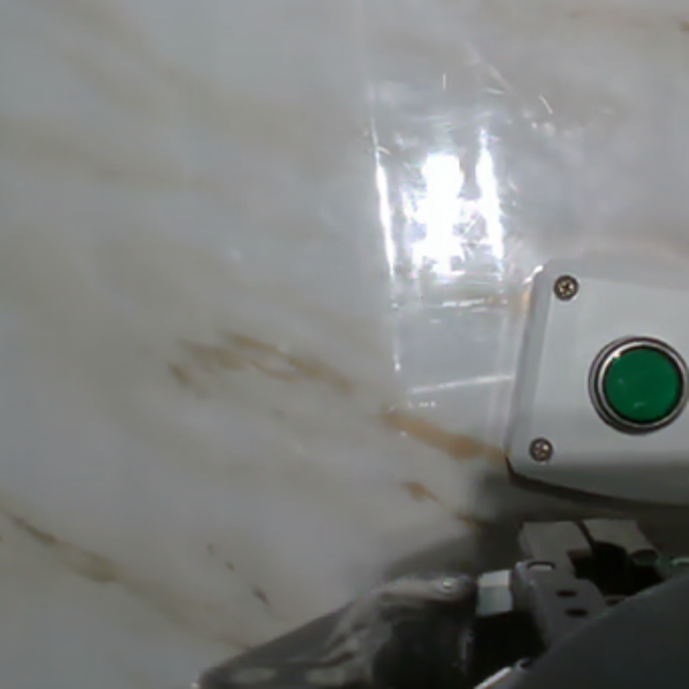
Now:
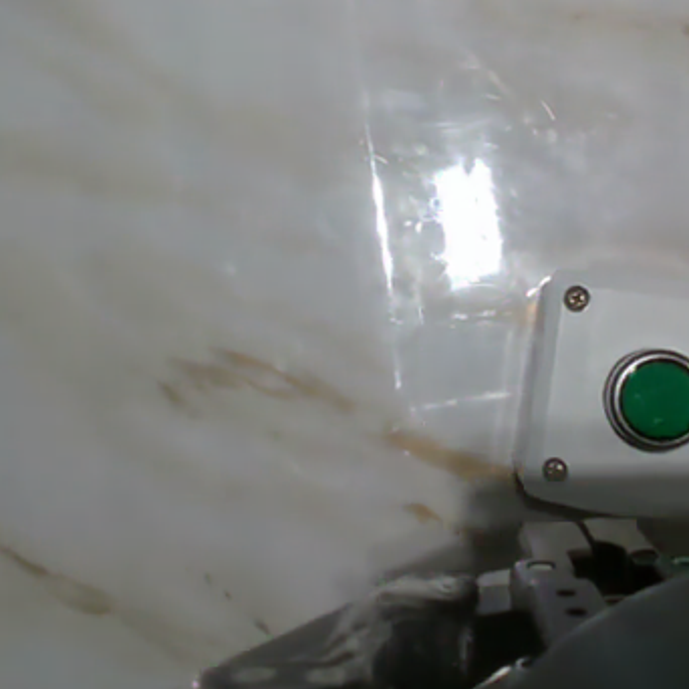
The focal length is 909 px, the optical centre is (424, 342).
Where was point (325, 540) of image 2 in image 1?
[325, 517]
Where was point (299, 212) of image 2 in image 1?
[303, 200]
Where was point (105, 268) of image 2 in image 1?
[116, 252]
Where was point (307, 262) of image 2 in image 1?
[310, 249]
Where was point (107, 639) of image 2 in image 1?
[116, 608]
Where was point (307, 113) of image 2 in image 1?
[312, 104]
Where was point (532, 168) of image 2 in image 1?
[530, 160]
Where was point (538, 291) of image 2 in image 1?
[532, 279]
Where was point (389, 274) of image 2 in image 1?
[392, 262]
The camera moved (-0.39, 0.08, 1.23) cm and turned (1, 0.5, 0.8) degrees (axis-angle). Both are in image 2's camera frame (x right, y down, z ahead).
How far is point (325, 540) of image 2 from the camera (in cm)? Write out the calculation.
Same point in image 1: (325, 517)
Lens distortion: small
Without the rotation = (325, 517) rotated by (-1, -0.5, -0.8) degrees = (319, 535)
Disparity in x = 319 - 325 = -6 px, too small to triangulate
Depth ≈ 34.7 cm
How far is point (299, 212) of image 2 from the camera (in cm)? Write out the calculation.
Same point in image 1: (303, 200)
Lens distortion: small
Without the rotation = (303, 200) rotated by (-1, -0.5, -0.8) degrees = (293, 218)
Disparity in x = 293 - 299 = -6 px, too small to triangulate
Depth ≈ 35.2 cm
